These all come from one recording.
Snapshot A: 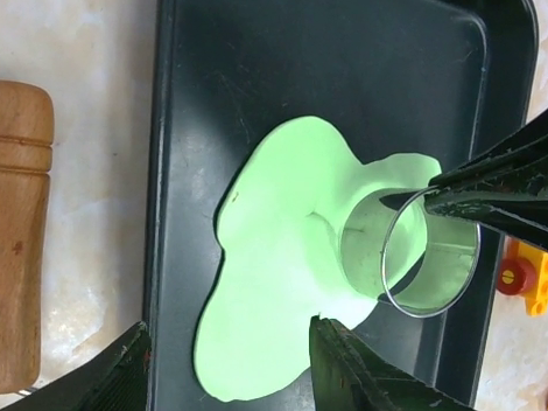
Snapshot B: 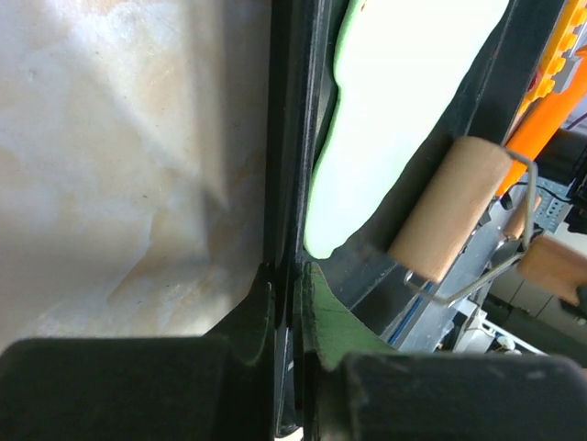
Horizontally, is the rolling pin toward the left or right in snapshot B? Right.
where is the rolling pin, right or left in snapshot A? Left.
